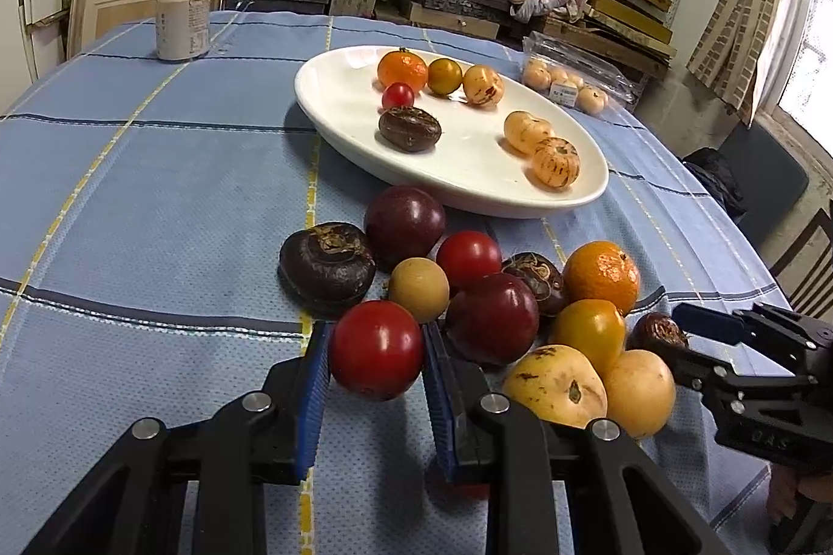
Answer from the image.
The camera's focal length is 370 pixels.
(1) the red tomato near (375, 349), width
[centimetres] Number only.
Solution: 2.9
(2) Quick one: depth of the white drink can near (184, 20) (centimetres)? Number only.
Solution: 31.1
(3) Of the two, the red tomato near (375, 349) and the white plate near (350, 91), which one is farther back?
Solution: white plate
